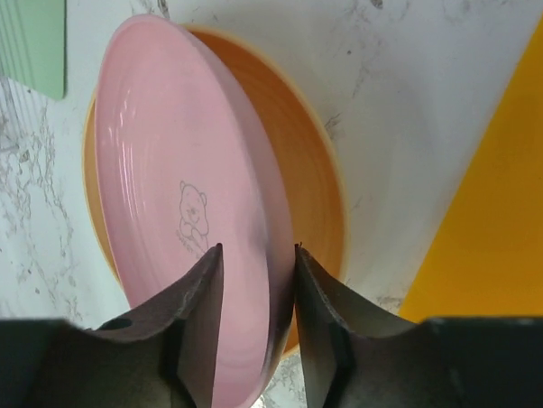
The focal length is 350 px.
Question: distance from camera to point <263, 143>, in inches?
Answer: It's about 4.9 in away.

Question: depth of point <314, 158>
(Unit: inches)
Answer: I'd estimate 6.7 in.

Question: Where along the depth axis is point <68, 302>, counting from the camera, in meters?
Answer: Maybe 0.374 m.

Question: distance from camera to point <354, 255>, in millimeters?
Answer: Somewhere near 186 mm.

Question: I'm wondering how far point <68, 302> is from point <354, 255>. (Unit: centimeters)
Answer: I get 33.5 cm.

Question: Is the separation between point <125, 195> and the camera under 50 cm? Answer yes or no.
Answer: Yes.

